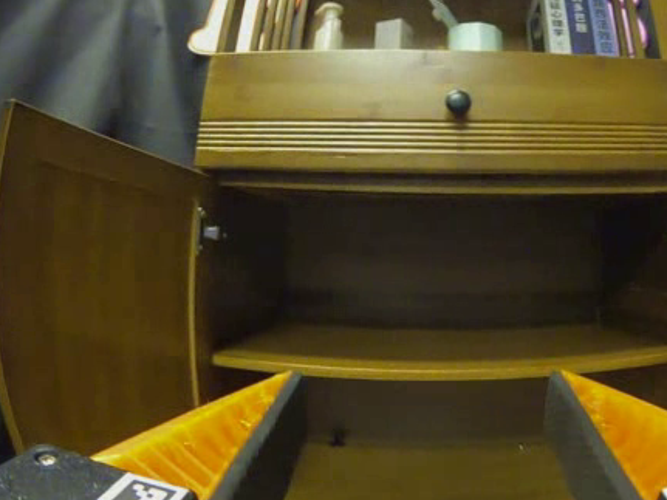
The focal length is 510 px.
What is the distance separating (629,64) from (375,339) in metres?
0.50

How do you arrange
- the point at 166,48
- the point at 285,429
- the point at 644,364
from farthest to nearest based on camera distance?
the point at 166,48 → the point at 644,364 → the point at 285,429

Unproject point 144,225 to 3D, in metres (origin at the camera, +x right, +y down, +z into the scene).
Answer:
(-0.164, -0.017, 0.408)

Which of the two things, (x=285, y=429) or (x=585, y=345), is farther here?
(x=585, y=345)

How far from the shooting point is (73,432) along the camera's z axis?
12.20 inches

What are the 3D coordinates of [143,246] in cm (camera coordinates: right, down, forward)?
(-16.5, 0.4, 41.0)

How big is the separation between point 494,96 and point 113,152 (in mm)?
351

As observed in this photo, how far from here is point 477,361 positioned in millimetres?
521

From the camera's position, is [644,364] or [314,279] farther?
[314,279]

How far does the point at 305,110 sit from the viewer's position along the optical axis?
0.47 m

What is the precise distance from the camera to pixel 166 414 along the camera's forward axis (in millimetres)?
437

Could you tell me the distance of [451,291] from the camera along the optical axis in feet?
2.55

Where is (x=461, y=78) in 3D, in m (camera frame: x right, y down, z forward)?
(0.124, -0.190, 0.444)

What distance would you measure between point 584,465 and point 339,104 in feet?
1.41

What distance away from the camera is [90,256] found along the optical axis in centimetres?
34.3

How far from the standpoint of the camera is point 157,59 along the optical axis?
92.5 cm

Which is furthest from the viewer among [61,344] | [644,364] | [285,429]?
[644,364]

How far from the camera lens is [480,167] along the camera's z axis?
43.7 centimetres

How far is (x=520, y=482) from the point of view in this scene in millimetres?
665

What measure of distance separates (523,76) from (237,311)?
0.45 meters

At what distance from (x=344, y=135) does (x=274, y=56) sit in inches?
5.10

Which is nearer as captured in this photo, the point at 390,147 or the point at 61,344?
the point at 61,344

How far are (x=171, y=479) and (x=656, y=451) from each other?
0.349ft
